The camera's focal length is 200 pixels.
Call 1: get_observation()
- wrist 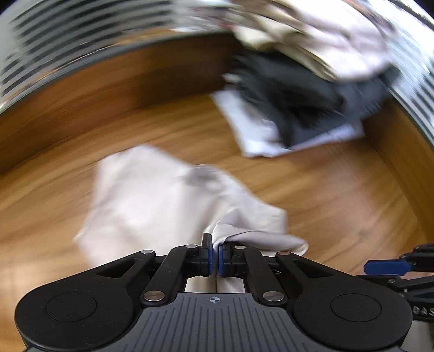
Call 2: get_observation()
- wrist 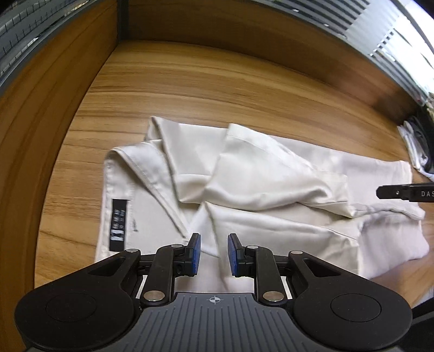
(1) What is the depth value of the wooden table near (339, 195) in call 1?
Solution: about 0.317 m
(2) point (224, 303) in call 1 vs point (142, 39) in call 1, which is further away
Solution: point (142, 39) in call 1
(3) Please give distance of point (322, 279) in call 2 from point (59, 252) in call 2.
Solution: about 0.203 m
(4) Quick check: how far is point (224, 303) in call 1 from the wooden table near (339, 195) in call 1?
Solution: about 0.339 m
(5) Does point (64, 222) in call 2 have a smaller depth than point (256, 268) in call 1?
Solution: no
